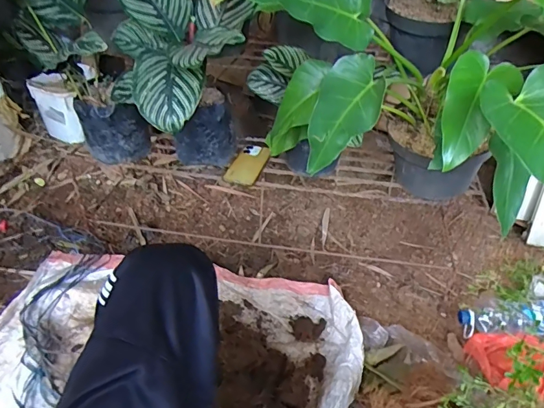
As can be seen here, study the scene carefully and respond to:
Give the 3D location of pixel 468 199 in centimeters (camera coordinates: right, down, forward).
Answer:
(65.6, -1.6, 137.0)

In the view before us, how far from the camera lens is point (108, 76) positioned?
0.974 m

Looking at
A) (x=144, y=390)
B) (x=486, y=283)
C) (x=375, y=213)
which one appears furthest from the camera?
(x=375, y=213)

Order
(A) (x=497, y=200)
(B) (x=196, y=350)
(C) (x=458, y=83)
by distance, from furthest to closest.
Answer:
(A) (x=497, y=200) → (C) (x=458, y=83) → (B) (x=196, y=350)

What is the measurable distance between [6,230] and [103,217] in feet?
0.906

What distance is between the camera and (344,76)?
61.7 cm

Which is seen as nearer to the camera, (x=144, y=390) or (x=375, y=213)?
(x=144, y=390)

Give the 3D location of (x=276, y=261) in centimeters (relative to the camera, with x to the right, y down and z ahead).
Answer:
(1.3, 16.1, 113.8)

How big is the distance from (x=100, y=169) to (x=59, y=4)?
0.759 m

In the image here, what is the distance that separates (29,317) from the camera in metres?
0.926

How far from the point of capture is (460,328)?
3.266 ft

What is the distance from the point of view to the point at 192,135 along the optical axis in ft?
3.163

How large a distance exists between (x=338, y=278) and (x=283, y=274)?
0.488ft

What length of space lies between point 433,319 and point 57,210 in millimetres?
1208

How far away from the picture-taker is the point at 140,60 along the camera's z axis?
805mm

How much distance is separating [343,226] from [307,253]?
186 mm

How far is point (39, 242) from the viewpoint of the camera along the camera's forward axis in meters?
1.196

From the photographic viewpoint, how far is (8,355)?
2.846 feet

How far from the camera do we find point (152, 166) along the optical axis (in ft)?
5.043

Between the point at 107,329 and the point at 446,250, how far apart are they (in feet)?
3.447

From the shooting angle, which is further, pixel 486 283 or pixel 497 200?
pixel 486 283

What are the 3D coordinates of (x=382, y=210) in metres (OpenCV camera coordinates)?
(0.370, 0.023, 1.376)

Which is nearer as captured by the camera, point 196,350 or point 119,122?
point 196,350
